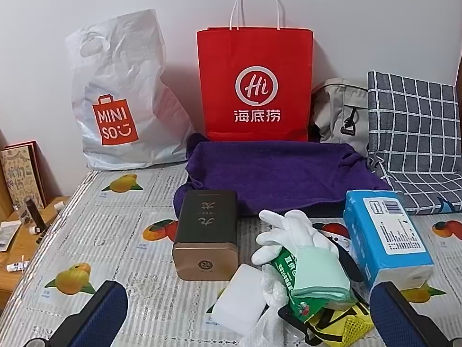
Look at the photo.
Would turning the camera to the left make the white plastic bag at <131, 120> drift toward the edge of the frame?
no
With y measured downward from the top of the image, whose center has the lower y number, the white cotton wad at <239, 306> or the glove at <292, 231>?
the glove
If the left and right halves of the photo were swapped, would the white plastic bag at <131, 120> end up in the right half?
yes
